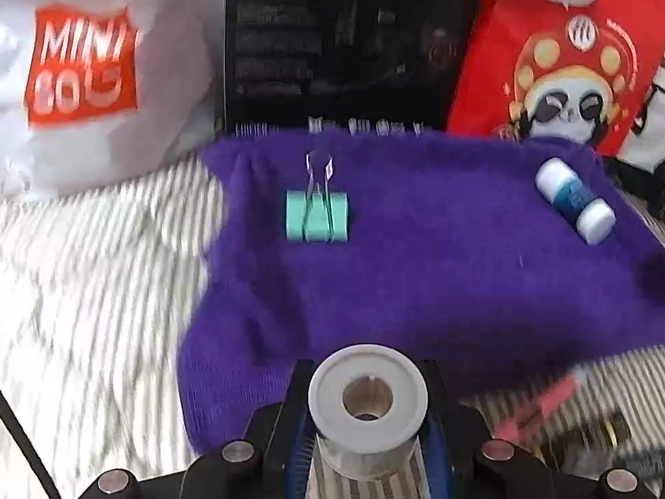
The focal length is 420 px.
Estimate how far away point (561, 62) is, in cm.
32.6
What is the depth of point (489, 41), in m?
0.308
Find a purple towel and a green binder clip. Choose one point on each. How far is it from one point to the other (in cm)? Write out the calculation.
Purple towel: at (460, 268), depth ≈ 27.9 cm
Green binder clip: at (317, 215), depth ≈ 27.5 cm
Gap across the image ≈ 10.3 cm
Depth gap = 27.9 - 27.5 = 0.4 cm
Straight-line distance = sqrt(gap across the image^2 + depth gap^2) = sqrt(10.3^2 + 0.4^2) = 10.3 cm
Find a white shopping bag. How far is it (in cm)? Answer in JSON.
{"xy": [84, 81], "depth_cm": 20.1}
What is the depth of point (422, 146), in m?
0.336
